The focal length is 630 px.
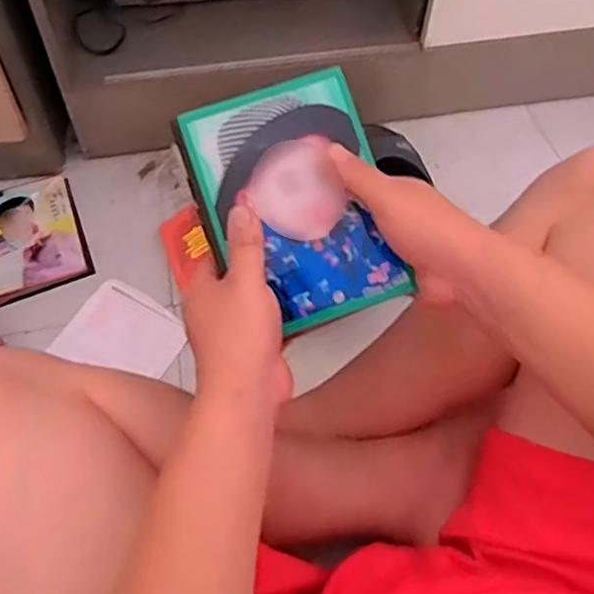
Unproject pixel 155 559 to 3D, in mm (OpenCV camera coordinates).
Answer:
(-73, 133, 348)

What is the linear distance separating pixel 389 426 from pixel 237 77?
514 millimetres

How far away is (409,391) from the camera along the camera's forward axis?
603 millimetres

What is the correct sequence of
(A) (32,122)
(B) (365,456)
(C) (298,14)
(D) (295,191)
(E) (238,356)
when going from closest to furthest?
(E) (238,356), (D) (295,191), (B) (365,456), (A) (32,122), (C) (298,14)

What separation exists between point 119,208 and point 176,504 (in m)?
0.591

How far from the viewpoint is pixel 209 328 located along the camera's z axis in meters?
0.411

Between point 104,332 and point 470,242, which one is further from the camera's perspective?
point 104,332

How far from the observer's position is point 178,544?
13.82 inches

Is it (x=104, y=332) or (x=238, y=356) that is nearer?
(x=238, y=356)

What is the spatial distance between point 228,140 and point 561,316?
25.6cm

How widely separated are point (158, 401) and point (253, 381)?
0.123 m

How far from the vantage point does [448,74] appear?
3.258 feet

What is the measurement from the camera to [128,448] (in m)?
0.458

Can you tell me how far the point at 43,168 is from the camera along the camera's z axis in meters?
0.903

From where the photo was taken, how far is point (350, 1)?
3.000 ft

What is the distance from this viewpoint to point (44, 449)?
1.374 ft

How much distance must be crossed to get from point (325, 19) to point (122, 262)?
0.490 m

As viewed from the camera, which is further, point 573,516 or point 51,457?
point 573,516

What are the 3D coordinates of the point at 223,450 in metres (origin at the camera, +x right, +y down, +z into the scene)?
(-0.043, 0.086, 0.380)

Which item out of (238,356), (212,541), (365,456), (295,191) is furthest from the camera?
(365,456)

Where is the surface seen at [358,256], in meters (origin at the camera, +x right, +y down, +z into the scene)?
(0.044, -0.032, 0.459)

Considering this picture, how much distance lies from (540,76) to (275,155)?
69.5 centimetres

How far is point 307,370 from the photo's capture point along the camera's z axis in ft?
2.443
